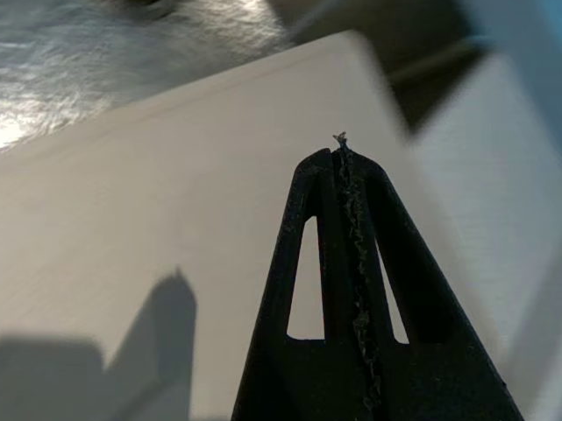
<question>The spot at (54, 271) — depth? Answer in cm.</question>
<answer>24.0 centimetres.</answer>
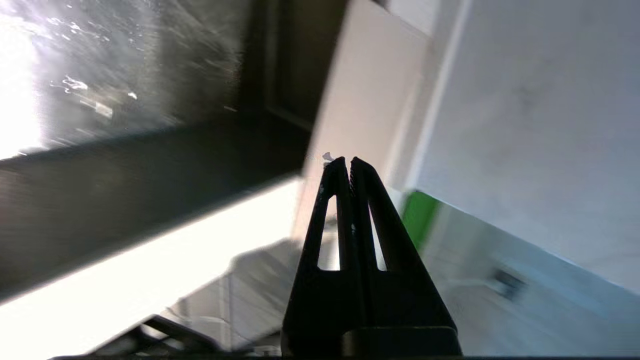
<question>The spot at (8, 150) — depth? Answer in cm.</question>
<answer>36.6 centimetres.</answer>
